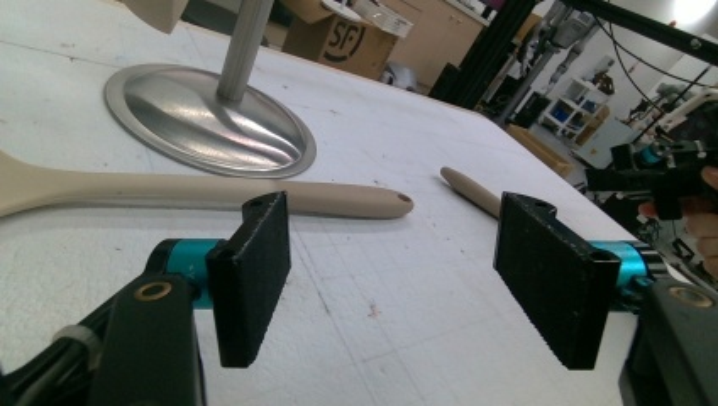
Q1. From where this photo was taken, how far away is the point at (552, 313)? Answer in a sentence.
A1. It's roughly 3.1 inches from the lens.

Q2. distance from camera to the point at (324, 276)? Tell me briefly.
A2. Looks like 7.8 inches.

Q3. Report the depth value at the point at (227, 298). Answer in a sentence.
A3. The depth is 2.8 inches.

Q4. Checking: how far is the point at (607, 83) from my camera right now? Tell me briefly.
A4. Maybe 180.2 inches.

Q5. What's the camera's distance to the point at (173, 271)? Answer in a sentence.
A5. I'd estimate 3.0 inches.

